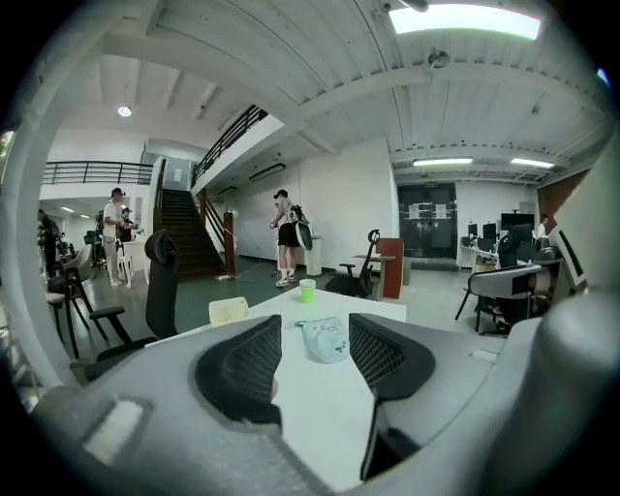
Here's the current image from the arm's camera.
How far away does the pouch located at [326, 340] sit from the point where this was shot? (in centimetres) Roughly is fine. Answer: 32 cm
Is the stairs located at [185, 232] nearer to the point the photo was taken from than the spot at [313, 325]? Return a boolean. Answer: False
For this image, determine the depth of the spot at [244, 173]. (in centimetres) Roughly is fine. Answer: 363 cm
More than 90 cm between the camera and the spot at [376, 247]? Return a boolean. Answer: True
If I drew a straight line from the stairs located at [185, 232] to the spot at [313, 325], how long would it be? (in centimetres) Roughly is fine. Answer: 419 cm
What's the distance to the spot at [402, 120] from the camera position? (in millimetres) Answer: 1627 mm
